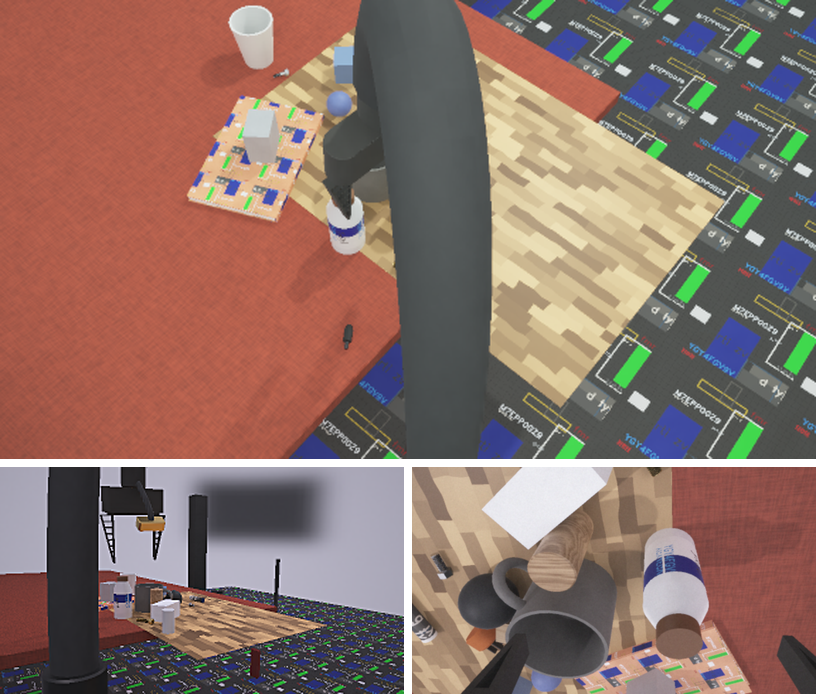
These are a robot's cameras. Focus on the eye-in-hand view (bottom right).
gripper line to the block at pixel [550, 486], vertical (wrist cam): up by 1.7 inches
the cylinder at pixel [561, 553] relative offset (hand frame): left by 2.3 inches / up by 0.1 inches / forward by 3.6 inches
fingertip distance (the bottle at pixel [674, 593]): 3.1 inches
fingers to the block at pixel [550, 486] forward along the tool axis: 4.5 inches
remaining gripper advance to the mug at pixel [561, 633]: 6.2 inches
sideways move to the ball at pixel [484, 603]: left by 5.7 inches
